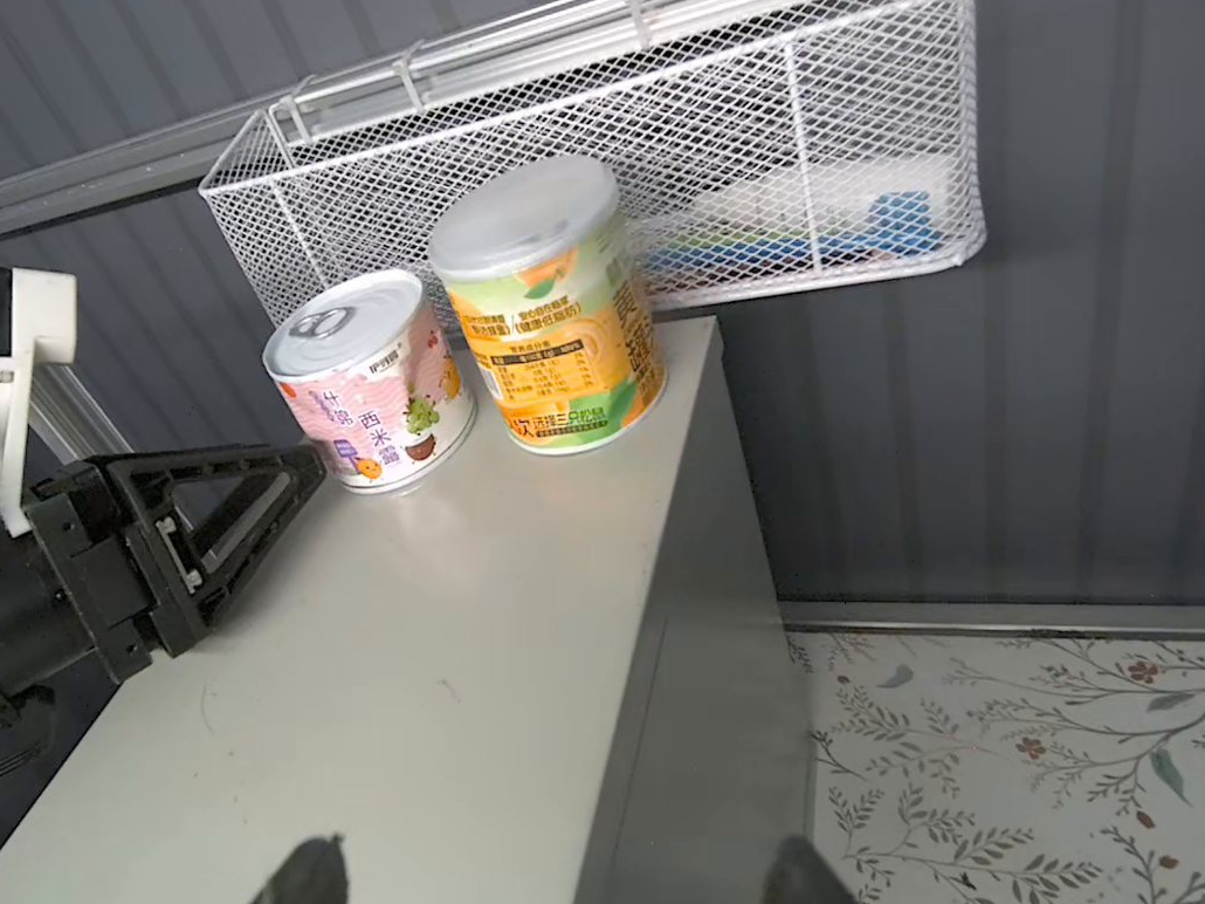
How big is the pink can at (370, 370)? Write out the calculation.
Real span ≈ 9.3 cm
Edges: (324, 293), (430, 470)
Apparent span = √((430 - 324)² + (470 - 293)²) = 206 px
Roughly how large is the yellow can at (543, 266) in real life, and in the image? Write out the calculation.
Real span ≈ 10.6 cm
Edges: (502, 174), (618, 432)
Apparent span = √((618 - 502)² + (432 - 174)²) = 283 px
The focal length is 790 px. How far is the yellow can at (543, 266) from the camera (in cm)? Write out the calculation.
Depth = focal length × real span / apparent span = 790 × 10.6 / 283 = 29.6 cm
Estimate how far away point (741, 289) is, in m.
0.375
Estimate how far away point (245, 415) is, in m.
0.755
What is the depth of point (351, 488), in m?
0.356
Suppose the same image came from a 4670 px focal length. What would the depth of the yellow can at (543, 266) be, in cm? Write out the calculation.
Depth = focal length × real span / apparent span = 4670 × 10.6 / 283 = 174.9 cm
